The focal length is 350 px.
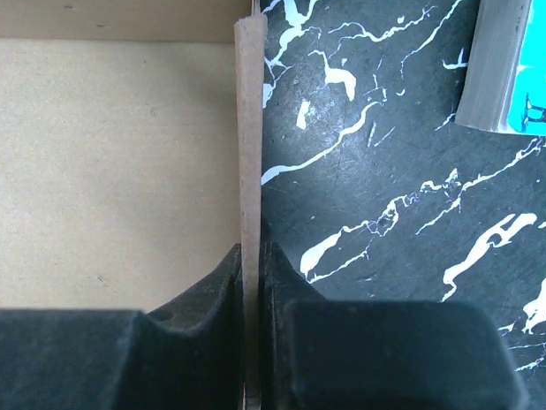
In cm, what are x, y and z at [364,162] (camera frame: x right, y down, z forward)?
(4.0, -1.9, 15.1)

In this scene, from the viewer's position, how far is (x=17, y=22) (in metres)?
0.122

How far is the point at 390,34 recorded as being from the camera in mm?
134

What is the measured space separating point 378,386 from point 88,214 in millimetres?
152

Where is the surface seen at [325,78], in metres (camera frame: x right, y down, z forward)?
(0.021, -0.050, 0.138)

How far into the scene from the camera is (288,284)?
0.092 m

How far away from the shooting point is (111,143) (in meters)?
0.143

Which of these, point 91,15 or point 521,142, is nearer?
point 91,15

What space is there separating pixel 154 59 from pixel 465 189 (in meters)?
0.144

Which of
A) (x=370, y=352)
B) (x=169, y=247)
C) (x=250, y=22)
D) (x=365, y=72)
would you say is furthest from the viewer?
(x=169, y=247)

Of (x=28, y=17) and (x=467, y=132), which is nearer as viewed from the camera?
(x=28, y=17)

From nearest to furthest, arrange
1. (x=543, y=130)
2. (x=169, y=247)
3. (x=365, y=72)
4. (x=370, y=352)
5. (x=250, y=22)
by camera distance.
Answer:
(x=370, y=352) < (x=250, y=22) < (x=543, y=130) < (x=365, y=72) < (x=169, y=247)

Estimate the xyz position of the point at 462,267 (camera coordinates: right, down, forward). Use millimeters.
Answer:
(95, 31, 172)

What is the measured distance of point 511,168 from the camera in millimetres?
155

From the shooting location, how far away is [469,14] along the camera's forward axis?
0.133 m

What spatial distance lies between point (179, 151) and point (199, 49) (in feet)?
0.134

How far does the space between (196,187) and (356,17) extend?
3.67 inches

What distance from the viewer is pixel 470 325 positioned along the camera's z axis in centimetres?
3.4

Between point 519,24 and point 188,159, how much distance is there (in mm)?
127

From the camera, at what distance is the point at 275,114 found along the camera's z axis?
142mm

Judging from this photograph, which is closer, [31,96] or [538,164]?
[31,96]

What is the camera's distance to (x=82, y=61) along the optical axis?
132mm

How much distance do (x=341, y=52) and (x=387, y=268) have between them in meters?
0.101
